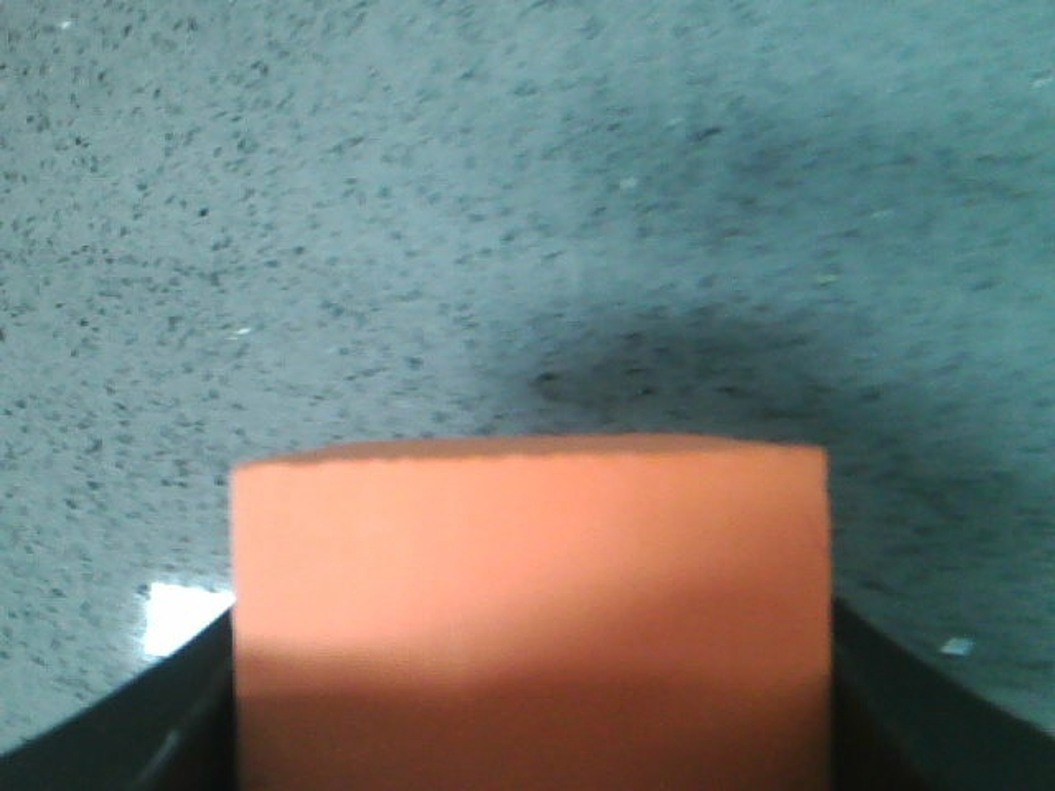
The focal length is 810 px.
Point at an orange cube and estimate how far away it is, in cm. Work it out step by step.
Position in the image: (531, 602)
Edges: (233, 613), (829, 613)
Size in pixels = 829 - 233 = 596 px
True size: about 5.7 cm
Depth = focal length * true size / size in pixels = 810 * 5.7 / 596 = 7.7 cm
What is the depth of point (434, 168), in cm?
20.3
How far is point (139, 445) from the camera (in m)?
0.201
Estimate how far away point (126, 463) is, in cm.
20.1
